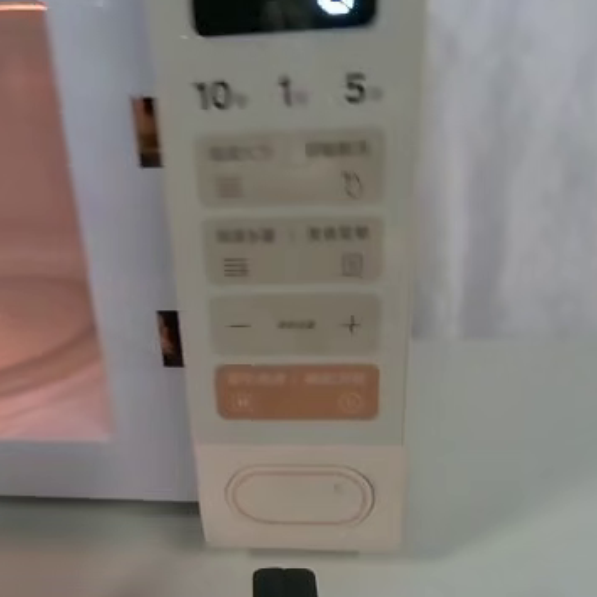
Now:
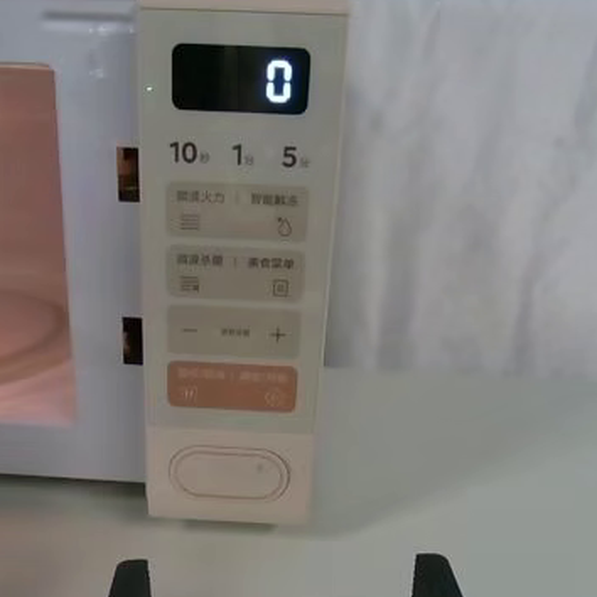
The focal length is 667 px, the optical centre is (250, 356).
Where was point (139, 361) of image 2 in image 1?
[180, 364]
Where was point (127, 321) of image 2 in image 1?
[163, 314]
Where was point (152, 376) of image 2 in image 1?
[196, 385]
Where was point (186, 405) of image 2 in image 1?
[241, 417]
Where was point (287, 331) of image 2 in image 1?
[363, 319]
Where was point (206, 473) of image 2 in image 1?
[272, 493]
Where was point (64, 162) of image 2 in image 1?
[65, 124]
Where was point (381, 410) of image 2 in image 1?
[476, 389]
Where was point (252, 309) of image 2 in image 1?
[316, 294]
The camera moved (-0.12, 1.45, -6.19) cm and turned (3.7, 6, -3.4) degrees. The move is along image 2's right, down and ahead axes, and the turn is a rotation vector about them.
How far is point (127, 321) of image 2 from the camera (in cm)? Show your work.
Match in image 1: (163, 314)
Lens distortion: small
Without the rotation = (163, 314) rotated by (-3.7, -6, 3.4) degrees = (92, 349)
Disparity in x = 92 − 127 = -35 px
Pixels from centre = 92 − 250 = -158 px
Depth = (focal length × move right − pixels from centre × move ahead) ÷ disparity = (667 × (-0.12) − (-158) × (-6.19)) ÷ (-35) = (-80.04 − 978.02) ÷ (-35) = -1058.06 ÷ (-35) = 30.2 cm
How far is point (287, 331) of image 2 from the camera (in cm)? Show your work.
Match in image 1: (363, 319)
Lens distortion: small
Without the rotation = (363, 319) rotated by (-3.7, -6, 3.4) degrees = (293, 367)
Disparity in y = 367 − 331 = 36 px
Pixels from centre = 367 − 356 = 11 px
Depth = (focal length × move down − pixels from centre × move ahead) ÷ disparity = (667 × 1.45 − 11 × (-6.19)) ÷ 36 = (967.15 − (-68.09)) ÷ 36 = 1035.24 ÷ 36 = 28.8 cm
